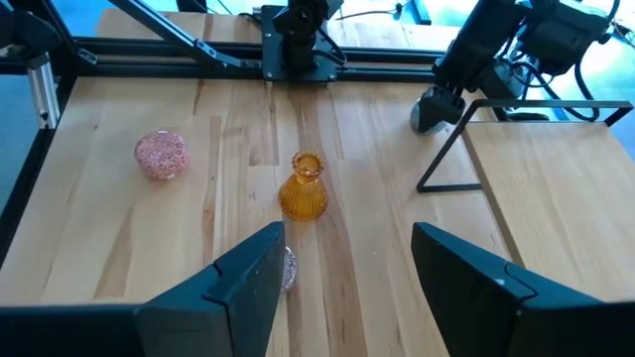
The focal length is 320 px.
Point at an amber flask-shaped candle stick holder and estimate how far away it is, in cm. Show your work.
Location: (303, 196)
Opposite edges: (282, 186), (323, 186)
Span in the image = 323 - 282 = 41 px
Physical span ≈ 5.6 cm
Depth = focal length · physical span / span in the image = 320 · 5.6 / 41 = 43.7 cm
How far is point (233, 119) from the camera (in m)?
0.509
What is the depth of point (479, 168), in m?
0.340
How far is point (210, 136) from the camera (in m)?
0.488
